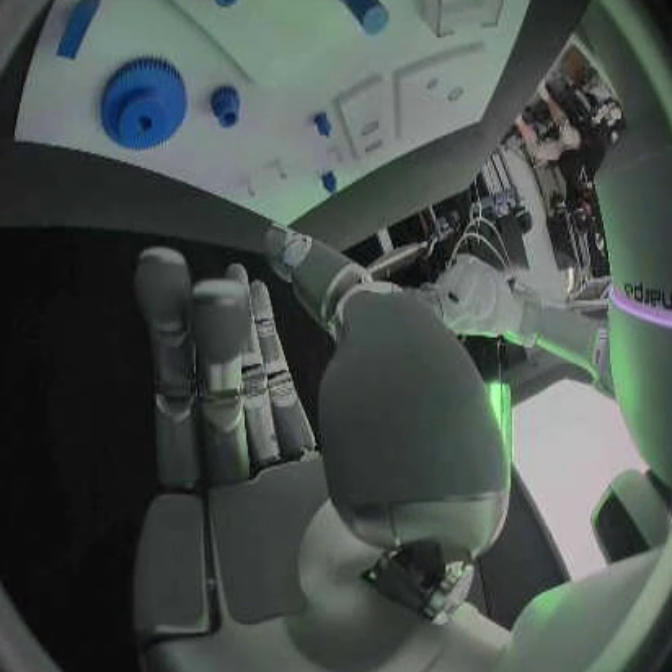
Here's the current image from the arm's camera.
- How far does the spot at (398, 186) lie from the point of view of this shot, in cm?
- 43.0 cm.
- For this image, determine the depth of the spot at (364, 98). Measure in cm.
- 17.3 cm.
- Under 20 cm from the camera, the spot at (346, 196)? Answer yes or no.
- No.
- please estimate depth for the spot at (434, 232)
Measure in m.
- 1.236 m.
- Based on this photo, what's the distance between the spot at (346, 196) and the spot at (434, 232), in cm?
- 107.1 cm.
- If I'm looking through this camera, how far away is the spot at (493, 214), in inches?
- 45.9 in.
